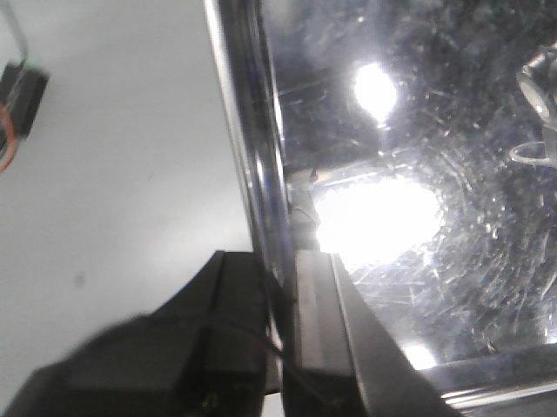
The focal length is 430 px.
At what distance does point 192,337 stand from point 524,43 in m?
0.145

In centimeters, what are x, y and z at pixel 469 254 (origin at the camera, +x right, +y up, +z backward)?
(7.7, -2.5, -16.6)

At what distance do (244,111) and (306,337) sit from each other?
0.251ft

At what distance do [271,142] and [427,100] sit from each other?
0.058 m

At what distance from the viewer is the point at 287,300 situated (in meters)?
0.100

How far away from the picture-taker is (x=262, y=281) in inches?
4.04

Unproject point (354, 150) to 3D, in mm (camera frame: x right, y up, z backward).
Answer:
(31, 14, -154)

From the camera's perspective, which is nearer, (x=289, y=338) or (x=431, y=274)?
(x=289, y=338)

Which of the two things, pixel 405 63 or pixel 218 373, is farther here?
pixel 405 63

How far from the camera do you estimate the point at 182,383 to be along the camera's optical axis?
0.062m

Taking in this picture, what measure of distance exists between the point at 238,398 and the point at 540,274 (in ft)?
0.473

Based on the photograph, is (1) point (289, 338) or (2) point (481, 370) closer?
(1) point (289, 338)

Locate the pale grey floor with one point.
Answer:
[113,173]

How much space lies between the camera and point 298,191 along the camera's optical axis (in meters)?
0.156

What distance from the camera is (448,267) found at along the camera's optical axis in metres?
0.166

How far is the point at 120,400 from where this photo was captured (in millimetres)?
55

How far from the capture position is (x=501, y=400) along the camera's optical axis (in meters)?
0.178

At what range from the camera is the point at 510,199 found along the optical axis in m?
0.161
